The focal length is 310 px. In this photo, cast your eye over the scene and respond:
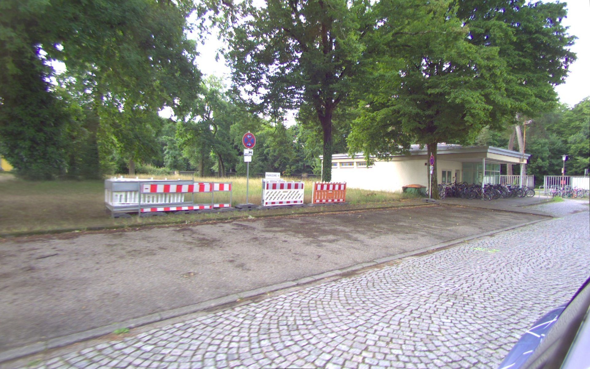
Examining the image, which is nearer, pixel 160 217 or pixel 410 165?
pixel 160 217

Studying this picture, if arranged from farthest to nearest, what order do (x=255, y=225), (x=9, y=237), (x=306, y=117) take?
(x=306, y=117) → (x=255, y=225) → (x=9, y=237)

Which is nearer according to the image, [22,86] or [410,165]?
[22,86]

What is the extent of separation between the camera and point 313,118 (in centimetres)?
1574

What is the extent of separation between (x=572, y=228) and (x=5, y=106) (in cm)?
1915

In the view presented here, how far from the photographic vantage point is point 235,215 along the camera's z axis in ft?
33.8

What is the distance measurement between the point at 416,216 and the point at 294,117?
23.3 ft

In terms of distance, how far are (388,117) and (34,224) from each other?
63.6 ft

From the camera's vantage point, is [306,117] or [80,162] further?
[80,162]

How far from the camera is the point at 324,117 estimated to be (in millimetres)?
15253

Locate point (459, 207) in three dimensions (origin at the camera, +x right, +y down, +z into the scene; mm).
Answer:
(9174, 1408, 16629)

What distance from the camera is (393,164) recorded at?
28.3m

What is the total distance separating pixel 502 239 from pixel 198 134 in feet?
183

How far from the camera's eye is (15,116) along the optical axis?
32.1ft

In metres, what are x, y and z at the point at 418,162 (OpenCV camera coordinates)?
(11.06, -1.51, 26.36)

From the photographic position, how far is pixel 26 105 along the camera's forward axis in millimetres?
9887

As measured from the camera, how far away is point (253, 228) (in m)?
8.62

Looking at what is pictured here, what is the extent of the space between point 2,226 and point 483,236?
12.7 meters

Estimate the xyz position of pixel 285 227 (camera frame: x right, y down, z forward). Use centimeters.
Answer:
(-16, 130, 880)

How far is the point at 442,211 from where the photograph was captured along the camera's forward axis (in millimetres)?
14504

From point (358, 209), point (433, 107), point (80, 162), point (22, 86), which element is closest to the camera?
point (22, 86)

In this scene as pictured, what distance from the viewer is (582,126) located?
220ft

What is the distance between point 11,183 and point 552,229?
53.1 ft
